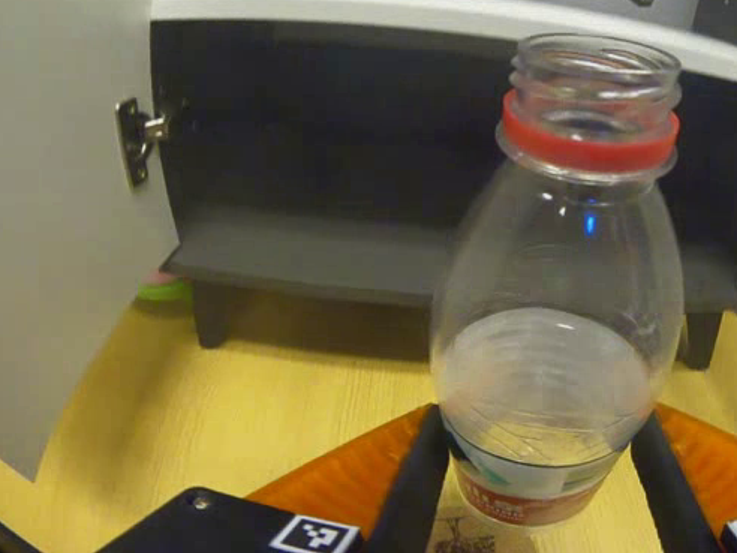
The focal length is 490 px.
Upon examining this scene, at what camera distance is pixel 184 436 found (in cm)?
36.5

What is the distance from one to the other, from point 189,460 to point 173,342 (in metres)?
0.137

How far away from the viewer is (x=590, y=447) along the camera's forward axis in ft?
0.350

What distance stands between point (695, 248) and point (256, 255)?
0.360 m

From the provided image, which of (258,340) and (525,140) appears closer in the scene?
(525,140)

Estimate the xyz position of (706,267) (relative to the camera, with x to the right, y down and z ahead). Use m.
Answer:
(0.270, 0.002, 0.319)

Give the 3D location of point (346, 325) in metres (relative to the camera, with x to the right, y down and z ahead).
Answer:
(-0.023, 0.054, 0.460)

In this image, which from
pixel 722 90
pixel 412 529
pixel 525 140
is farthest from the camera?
pixel 722 90

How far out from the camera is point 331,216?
39.2 cm

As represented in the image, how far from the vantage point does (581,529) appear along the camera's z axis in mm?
283

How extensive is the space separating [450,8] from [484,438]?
0.230 meters

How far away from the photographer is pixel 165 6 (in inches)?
9.42

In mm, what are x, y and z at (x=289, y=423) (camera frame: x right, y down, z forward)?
(-72, 136, 379)

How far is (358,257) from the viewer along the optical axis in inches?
13.95

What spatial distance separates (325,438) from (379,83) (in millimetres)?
404

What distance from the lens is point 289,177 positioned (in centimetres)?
43.8

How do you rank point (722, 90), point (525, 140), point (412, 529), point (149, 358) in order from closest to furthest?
point (525, 140) → point (412, 529) → point (722, 90) → point (149, 358)

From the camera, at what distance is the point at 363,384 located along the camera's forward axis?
409 millimetres

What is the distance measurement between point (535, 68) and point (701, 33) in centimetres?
51.8

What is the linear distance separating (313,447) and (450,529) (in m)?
0.124

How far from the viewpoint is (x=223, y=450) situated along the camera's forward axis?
35.8cm

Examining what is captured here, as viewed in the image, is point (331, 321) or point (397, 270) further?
point (331, 321)

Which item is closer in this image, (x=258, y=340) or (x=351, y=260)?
(x=351, y=260)
